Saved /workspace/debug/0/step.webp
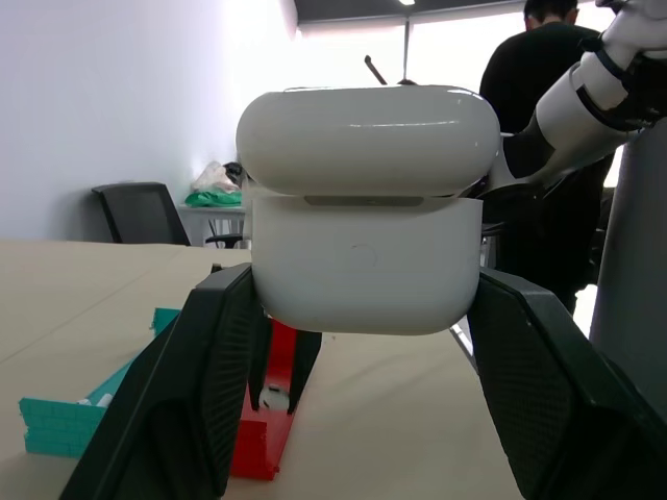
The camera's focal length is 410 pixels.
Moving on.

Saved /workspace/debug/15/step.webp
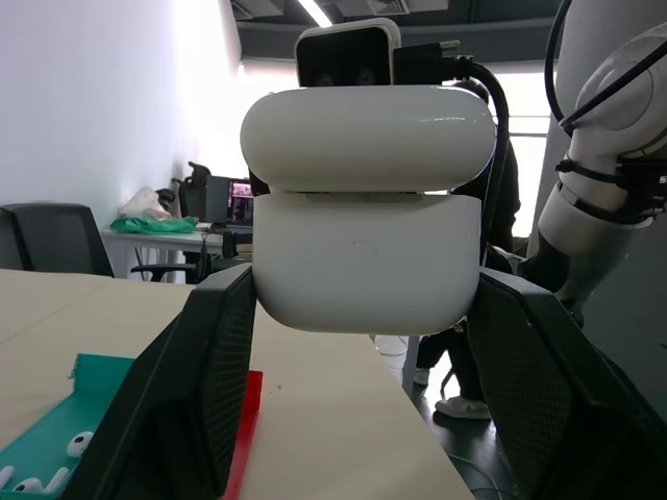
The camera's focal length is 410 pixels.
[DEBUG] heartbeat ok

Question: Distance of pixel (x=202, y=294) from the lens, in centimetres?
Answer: Depth: 7.8cm.

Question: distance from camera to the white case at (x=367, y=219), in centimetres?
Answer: 8.8cm, roughly.

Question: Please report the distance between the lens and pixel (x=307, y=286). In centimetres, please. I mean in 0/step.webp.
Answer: It's about 8.6cm away.

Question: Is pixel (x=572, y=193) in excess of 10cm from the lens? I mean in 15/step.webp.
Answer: Yes.

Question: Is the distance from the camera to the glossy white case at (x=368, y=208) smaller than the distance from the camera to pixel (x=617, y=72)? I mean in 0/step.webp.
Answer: Yes.

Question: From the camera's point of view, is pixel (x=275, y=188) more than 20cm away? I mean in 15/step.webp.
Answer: No.

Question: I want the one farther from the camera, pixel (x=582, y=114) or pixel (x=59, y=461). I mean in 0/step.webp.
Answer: Pixel (x=582, y=114) is further away.

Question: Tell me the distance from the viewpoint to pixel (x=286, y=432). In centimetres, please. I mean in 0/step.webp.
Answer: 24.2cm or so.

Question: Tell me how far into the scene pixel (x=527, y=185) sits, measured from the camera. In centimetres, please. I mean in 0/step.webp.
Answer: Roughly 35.6cm from the viewpoint.

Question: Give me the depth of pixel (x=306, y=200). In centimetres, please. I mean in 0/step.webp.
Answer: Roughly 8.5cm.

